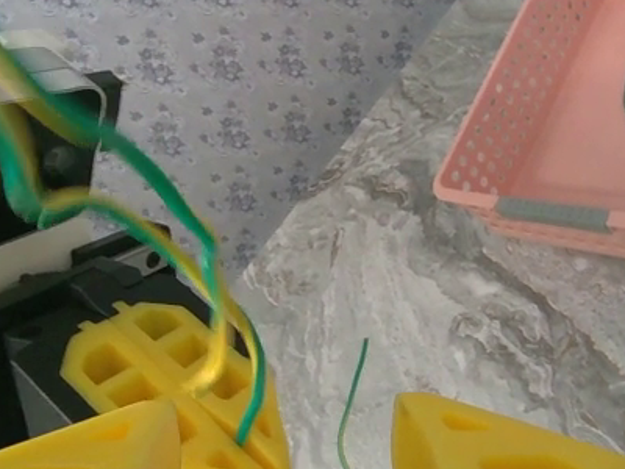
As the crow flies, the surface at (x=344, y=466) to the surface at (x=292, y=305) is 19.2 cm.
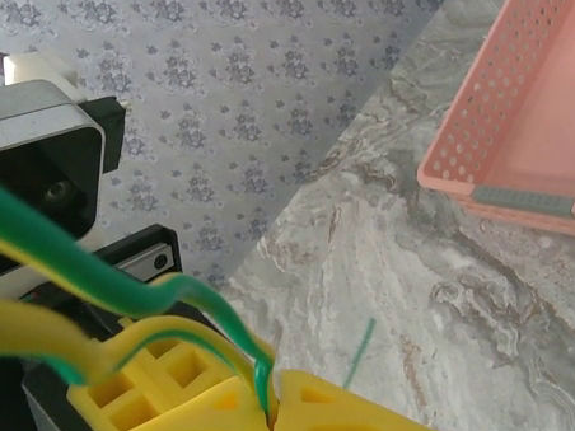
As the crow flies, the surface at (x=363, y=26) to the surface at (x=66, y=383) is 73.3 cm.
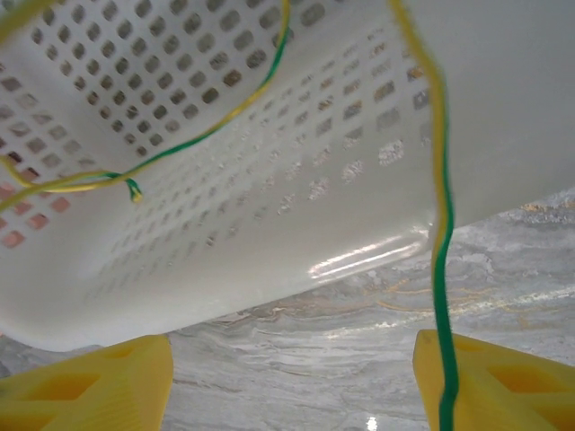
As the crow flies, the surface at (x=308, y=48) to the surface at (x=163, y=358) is 13.2 cm.
